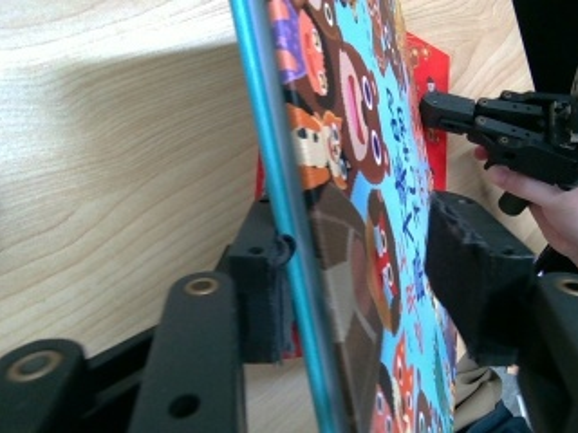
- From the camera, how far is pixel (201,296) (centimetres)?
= 7.1
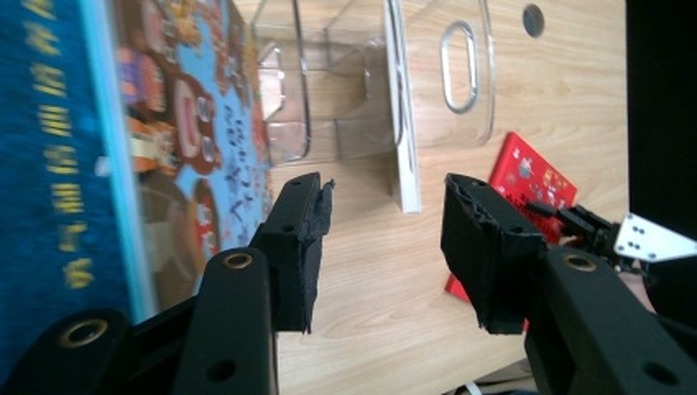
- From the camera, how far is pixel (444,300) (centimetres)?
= 47.5
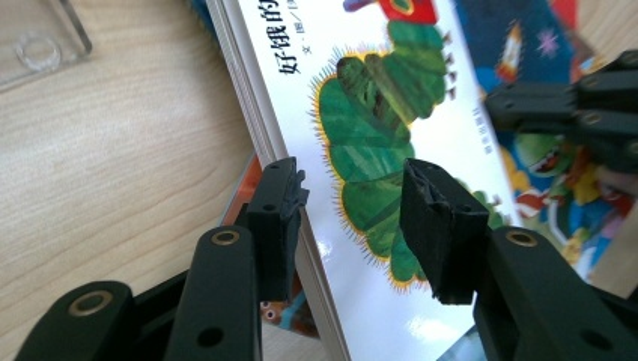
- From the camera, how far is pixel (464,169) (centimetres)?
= 17.5
